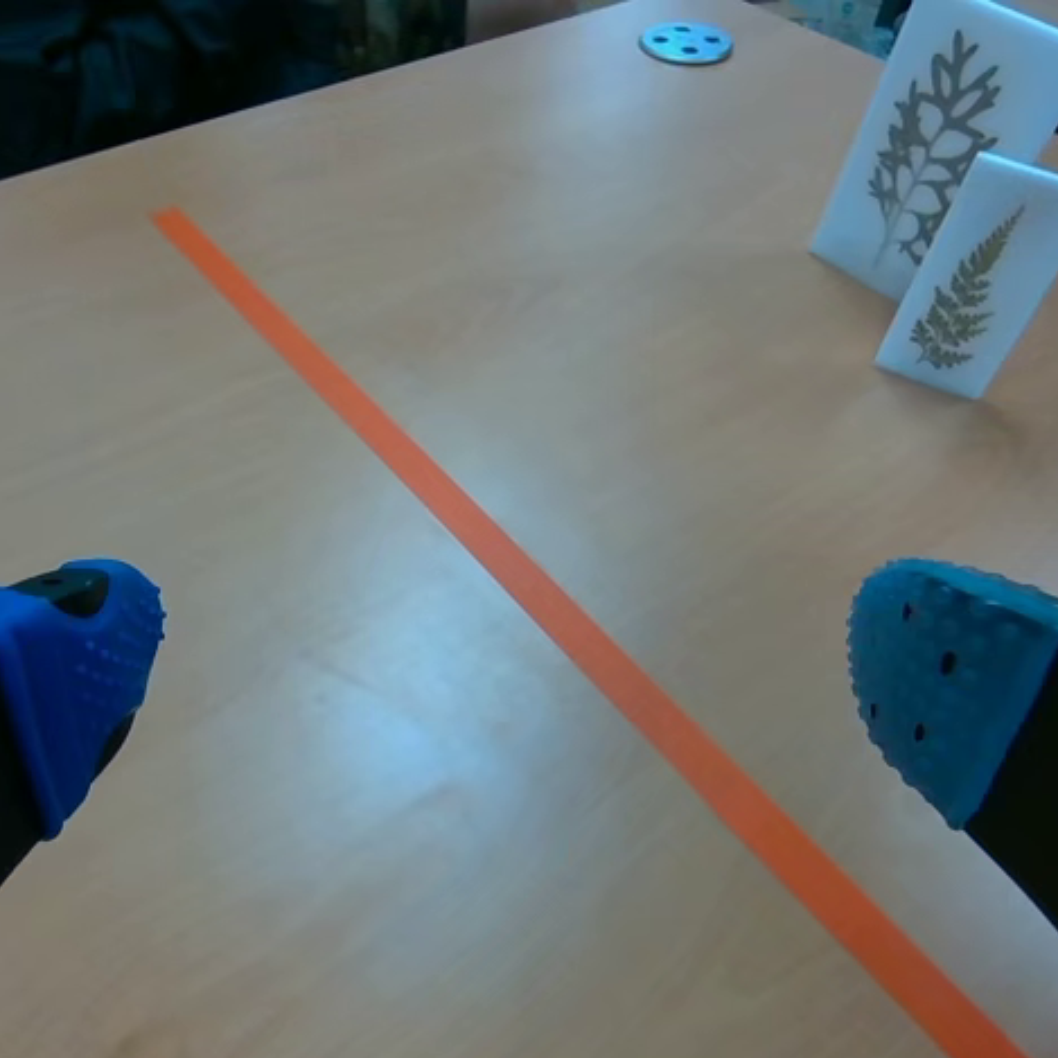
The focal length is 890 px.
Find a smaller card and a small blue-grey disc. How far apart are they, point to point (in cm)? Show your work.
Smaller card: pixel (993, 271), depth ~ 41.8 cm
Small blue-grey disc: pixel (682, 41), depth ~ 72.8 cm
Difference across the image ~ 29.9 cm
Depth difference = 72.8 - 41.8 = 31.0 cm
Distance = sqrt(difference across the image**2 + depth difference**2) = sqrt(29.9**2 + 31.0**2) = 43.1 cm
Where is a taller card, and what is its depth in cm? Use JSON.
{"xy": [937, 136], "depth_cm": 44.9}
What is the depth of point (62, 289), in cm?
49.3
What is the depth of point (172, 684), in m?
0.339
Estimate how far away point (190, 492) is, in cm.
40.0
